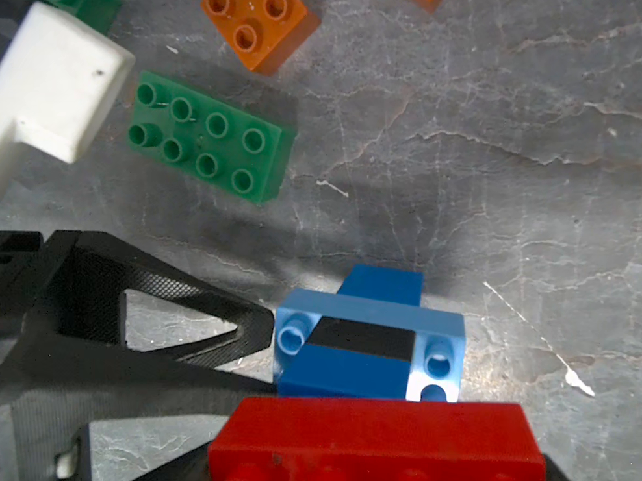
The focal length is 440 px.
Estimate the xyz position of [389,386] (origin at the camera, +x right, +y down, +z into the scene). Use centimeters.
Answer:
(2.0, 3.8, 12.1)

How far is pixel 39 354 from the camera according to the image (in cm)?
11.2

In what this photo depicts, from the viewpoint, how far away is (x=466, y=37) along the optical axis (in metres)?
0.17

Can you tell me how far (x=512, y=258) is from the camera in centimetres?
17.9

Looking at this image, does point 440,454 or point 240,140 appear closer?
point 440,454

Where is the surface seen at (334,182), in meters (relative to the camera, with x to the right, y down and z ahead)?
(0.007, -0.024, 0.194)

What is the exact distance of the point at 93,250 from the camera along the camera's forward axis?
17.2cm

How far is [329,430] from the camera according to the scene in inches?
3.49

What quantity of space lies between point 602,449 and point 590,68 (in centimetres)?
15.6

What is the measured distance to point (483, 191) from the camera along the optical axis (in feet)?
0.58

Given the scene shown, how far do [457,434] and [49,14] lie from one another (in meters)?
0.13

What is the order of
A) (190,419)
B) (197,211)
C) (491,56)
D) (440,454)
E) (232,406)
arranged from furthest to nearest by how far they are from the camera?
1. (190,419)
2. (197,211)
3. (491,56)
4. (232,406)
5. (440,454)

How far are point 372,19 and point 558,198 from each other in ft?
0.34

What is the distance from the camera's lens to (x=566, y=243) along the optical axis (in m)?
0.17

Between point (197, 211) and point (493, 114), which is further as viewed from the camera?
point (197, 211)

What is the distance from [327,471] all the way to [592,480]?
17.6cm

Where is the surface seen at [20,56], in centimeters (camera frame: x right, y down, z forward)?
(-6.9, -4.0, 11.0)

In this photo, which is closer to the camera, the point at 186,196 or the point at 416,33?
the point at 416,33

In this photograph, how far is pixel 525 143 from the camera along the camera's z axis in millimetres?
168

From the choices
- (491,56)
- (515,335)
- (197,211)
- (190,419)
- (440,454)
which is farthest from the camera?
(190,419)

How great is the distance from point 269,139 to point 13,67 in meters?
0.08

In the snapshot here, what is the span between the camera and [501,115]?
16.8 centimetres

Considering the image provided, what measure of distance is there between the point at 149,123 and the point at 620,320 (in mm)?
215
